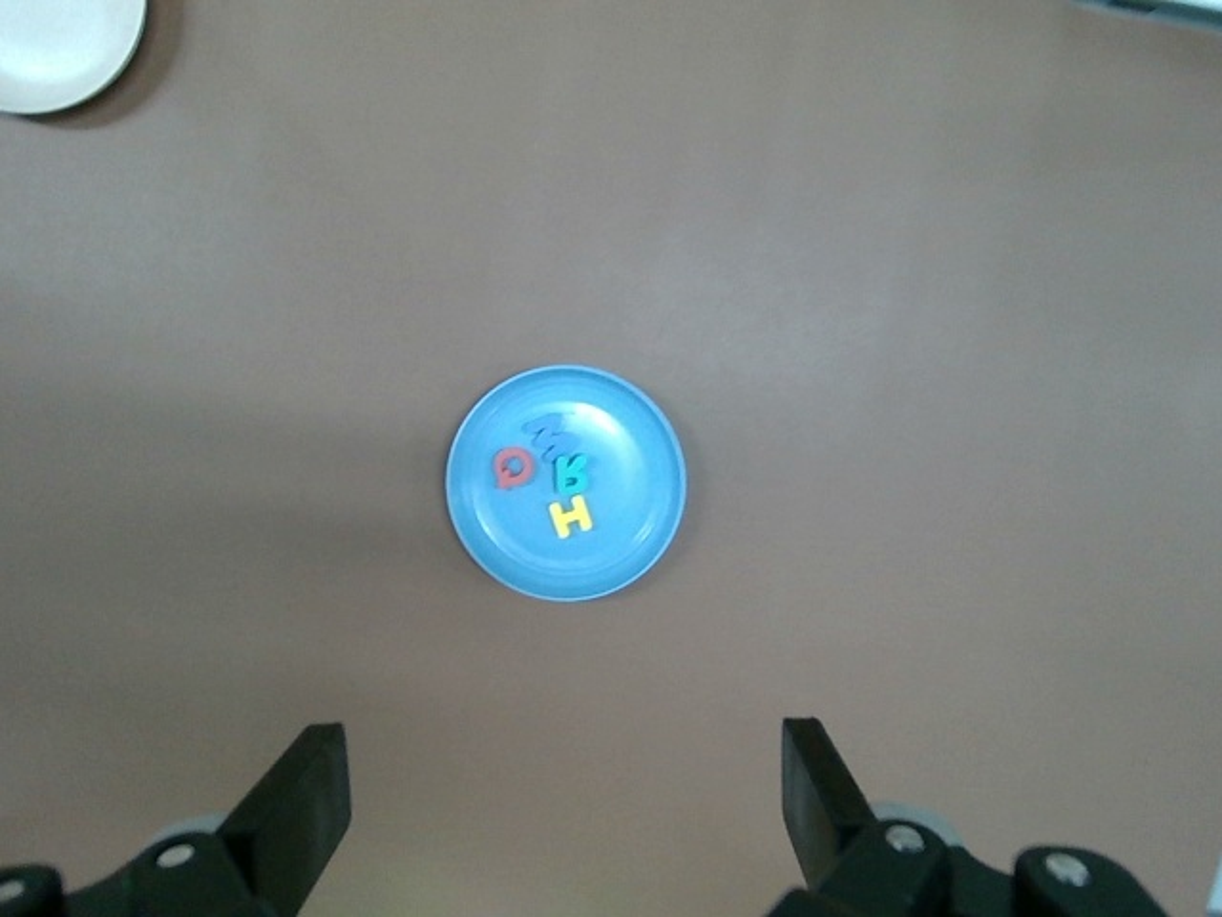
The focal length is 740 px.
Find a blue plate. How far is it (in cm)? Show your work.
Pixel: (566, 476)
Endpoints: (447, 483), (684, 483)
Apparent span = 684 - 447 = 237 px
True span ≈ 19.7 cm
Distance = focal length * true span / apparent span = 740 * 19.7 / 237 = 61.5 cm
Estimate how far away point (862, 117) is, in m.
0.60
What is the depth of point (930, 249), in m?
0.62
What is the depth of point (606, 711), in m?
0.66
